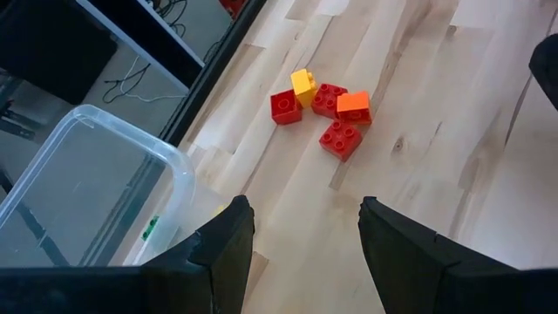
* **the orange block near (353,103) left/right of gripper:** right
* **the red block near (342,138) left/right of gripper:** right
* **the yellow block near (305,86) forward distance from tips along the approach axis:** 23.1 cm
* **remaining stroke from the fingertips to the orange block near (353,103):** 19.4 cm
